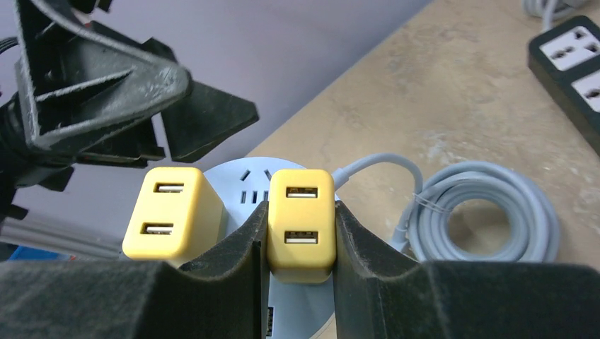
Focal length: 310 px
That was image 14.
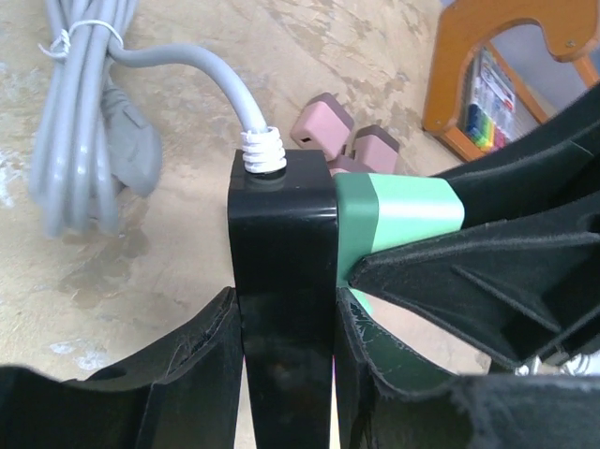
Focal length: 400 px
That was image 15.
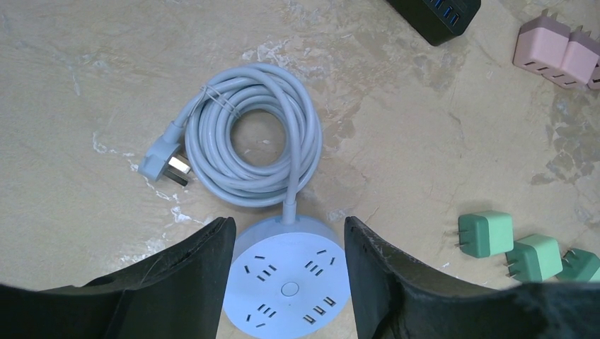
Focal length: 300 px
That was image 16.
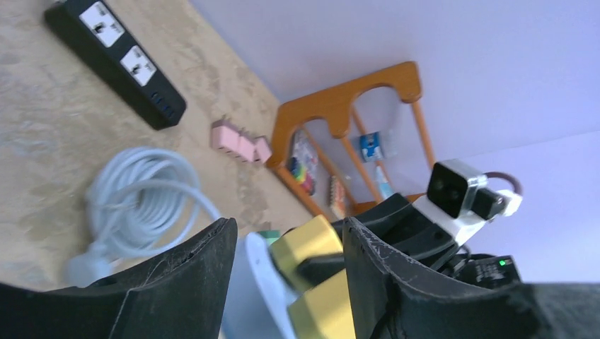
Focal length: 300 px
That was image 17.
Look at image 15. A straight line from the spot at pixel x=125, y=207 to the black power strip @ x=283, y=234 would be 7 inches long.
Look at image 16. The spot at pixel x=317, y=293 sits 10 inches from the camera.
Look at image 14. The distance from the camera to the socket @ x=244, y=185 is 7 inches.
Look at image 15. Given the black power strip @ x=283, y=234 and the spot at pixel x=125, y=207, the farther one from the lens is the spot at pixel x=125, y=207.
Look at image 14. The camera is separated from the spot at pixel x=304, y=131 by 20 inches.
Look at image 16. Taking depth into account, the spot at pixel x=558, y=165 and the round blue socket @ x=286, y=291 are 14 inches apart.
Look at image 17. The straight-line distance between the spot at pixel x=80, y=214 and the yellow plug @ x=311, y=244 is 9 inches.
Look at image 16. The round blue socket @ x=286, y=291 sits 10 inches from the camera.
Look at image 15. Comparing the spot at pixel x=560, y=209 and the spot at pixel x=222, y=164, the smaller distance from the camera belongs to the spot at pixel x=560, y=209.
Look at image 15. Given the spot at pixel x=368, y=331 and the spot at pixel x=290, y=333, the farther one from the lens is the spot at pixel x=290, y=333.
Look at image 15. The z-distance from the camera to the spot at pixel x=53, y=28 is 8 inches.
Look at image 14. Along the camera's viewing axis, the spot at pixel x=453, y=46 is 16 inches out.
